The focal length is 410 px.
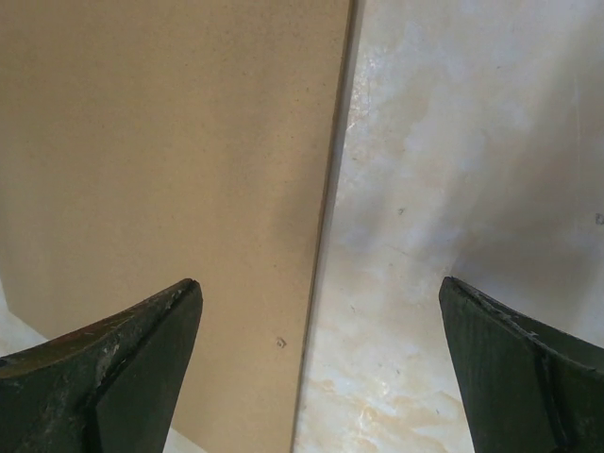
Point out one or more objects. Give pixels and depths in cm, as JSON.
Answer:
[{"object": "brown cardboard board", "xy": [148, 142], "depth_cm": 21.5}]

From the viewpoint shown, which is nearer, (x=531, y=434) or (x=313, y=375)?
(x=531, y=434)

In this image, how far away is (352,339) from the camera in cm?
18.2

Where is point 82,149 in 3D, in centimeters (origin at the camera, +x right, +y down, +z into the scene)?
(-12.8, -4.5, 24.8)

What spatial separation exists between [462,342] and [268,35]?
130mm

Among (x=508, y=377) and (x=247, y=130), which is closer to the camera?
(x=508, y=377)

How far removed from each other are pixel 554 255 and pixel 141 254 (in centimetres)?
21.6

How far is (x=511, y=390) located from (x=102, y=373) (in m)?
0.089

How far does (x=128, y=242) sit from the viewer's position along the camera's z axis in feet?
0.827

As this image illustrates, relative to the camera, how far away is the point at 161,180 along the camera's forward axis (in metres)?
0.218

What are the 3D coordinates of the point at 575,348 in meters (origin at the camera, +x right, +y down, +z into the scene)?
(0.057, 0.025, 0.080)

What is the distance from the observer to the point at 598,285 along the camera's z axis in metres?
0.121

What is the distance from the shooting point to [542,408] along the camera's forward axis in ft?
0.248

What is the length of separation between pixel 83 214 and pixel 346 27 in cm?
21.2

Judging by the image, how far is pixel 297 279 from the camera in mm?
188

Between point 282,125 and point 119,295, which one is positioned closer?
point 282,125

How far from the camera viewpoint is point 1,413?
2.37 inches

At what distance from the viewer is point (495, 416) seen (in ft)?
0.319
